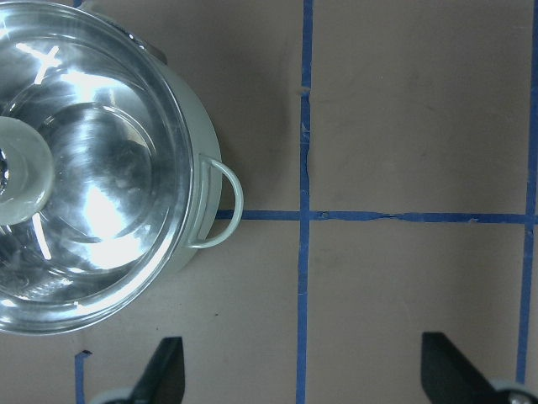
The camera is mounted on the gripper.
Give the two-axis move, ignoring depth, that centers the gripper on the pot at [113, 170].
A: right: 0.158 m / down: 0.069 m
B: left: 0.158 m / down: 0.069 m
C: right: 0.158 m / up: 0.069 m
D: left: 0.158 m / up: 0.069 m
D
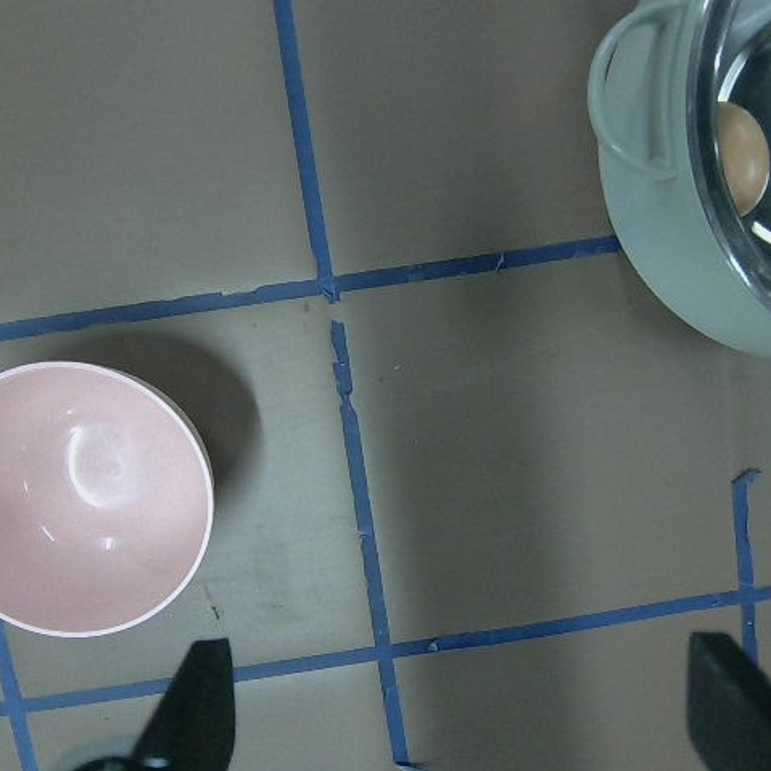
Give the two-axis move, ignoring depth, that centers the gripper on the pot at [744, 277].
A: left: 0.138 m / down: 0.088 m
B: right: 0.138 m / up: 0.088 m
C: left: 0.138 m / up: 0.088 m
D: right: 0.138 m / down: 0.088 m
B
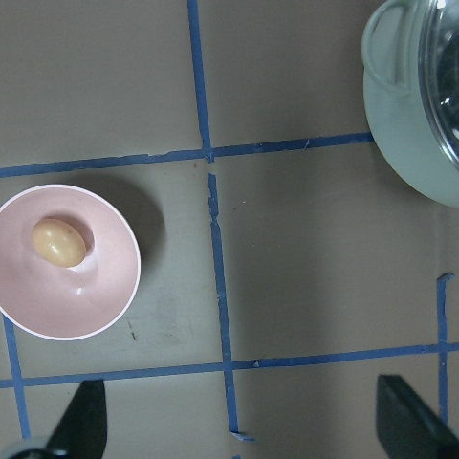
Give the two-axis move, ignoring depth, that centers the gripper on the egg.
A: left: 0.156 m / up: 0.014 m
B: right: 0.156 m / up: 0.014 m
A
